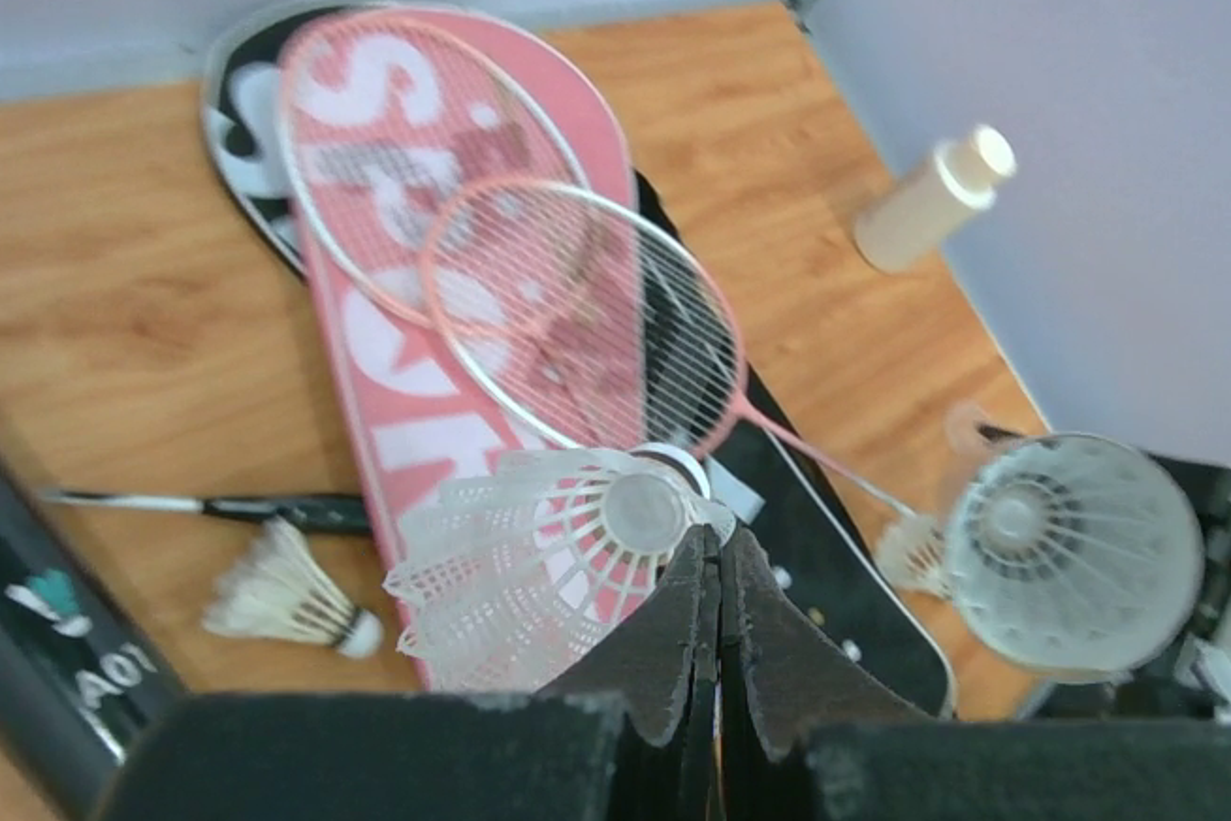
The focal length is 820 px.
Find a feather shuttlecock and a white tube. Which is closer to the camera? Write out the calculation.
Feather shuttlecock: at (281, 599), depth ≈ 41.3 cm
White tube: at (942, 194), depth ≈ 70.8 cm
Depths: 41.3 < 70.8
Closer to the camera: feather shuttlecock
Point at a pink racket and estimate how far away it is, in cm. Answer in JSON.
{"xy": [409, 119], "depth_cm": 55.0}
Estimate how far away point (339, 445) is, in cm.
49.6
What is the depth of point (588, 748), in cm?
3.3
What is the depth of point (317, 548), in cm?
46.9
